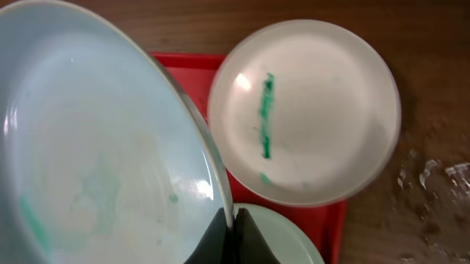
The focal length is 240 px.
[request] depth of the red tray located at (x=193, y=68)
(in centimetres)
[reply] 30
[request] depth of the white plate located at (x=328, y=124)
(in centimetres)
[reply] 25
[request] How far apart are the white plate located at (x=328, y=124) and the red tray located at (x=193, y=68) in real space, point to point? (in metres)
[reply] 0.18
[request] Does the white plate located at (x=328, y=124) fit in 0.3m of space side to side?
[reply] Yes
